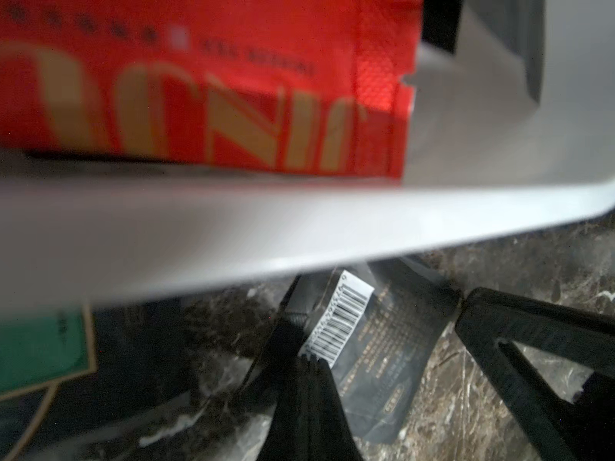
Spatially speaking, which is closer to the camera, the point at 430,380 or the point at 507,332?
the point at 507,332

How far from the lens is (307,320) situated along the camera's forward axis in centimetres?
9.7

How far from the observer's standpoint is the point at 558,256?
0.625 feet

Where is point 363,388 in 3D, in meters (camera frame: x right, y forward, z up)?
(0.025, 0.115, -0.065)

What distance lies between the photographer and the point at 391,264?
0.114 meters

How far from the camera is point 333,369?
106 mm

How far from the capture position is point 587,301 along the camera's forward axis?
0.226 m

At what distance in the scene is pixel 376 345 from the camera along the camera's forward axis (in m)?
0.116

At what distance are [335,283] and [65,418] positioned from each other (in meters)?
0.081

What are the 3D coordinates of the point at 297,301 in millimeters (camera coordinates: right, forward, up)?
(-4, 94, -24)

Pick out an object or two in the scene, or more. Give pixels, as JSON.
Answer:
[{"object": "red sachet", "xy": [190, 91]}]

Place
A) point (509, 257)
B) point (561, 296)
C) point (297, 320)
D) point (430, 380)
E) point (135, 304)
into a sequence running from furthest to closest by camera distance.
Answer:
point (561, 296) > point (509, 257) > point (430, 380) > point (297, 320) > point (135, 304)

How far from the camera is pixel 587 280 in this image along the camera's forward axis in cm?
22.1

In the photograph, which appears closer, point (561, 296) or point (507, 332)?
point (507, 332)

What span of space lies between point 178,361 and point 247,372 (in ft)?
0.076

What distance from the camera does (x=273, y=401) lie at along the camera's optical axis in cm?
9.4

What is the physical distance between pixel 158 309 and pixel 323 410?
0.051 m

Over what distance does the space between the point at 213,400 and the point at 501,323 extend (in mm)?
107
